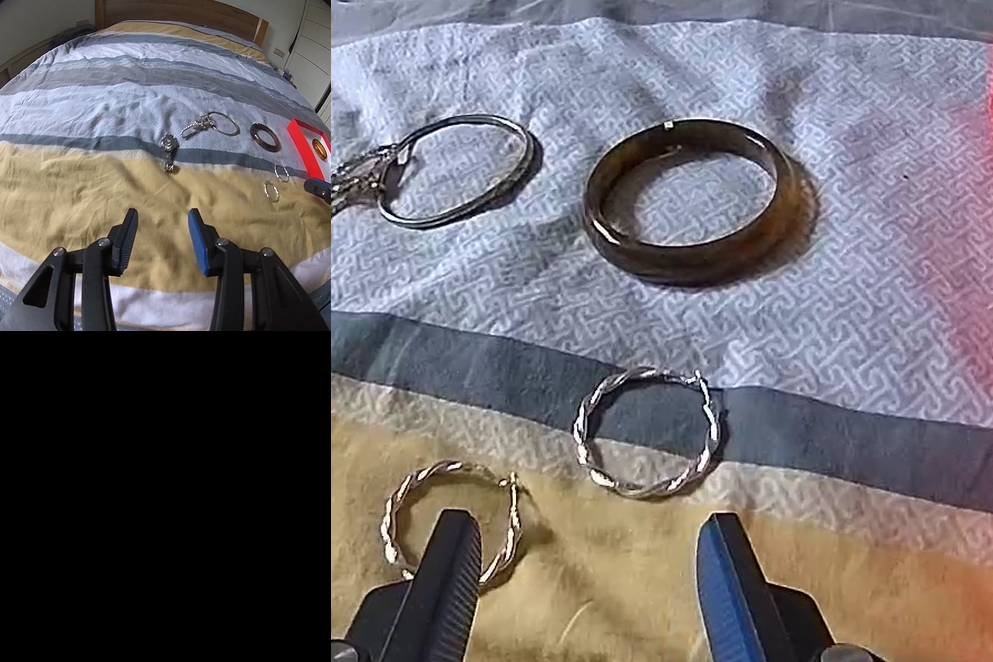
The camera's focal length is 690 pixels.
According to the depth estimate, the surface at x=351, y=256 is 24.1 cm from the camera.
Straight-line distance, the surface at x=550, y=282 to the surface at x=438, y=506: 8.1 cm.
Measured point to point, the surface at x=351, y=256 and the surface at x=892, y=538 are 20.9 cm apart.
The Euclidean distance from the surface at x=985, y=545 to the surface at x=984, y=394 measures 4.3 cm.
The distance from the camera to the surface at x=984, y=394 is 17.5 cm.
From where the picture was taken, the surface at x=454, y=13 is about 34.1 cm away.
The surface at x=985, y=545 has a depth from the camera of 15.3 cm.
